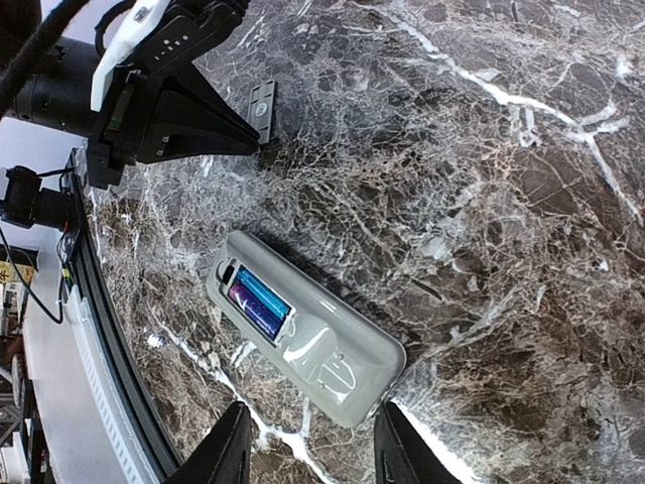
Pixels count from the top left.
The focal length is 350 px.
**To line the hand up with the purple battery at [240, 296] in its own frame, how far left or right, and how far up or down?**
Left 41 mm / down 21 mm.

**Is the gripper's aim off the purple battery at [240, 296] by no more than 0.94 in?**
No

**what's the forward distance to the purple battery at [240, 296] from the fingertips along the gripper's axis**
95 mm.

